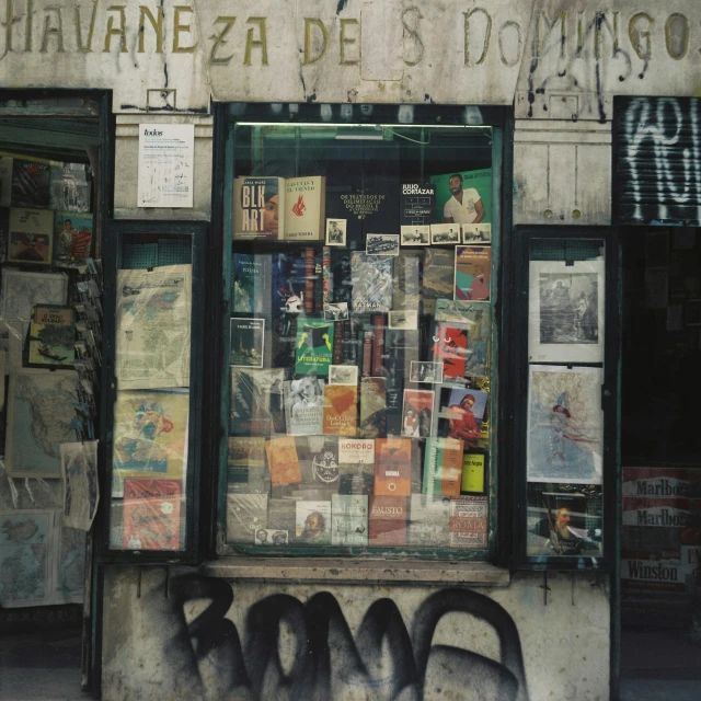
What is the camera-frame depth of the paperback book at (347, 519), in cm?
542.2
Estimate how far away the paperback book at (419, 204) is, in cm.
549.2
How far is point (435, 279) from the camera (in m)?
5.492
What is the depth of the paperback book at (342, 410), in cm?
548.4
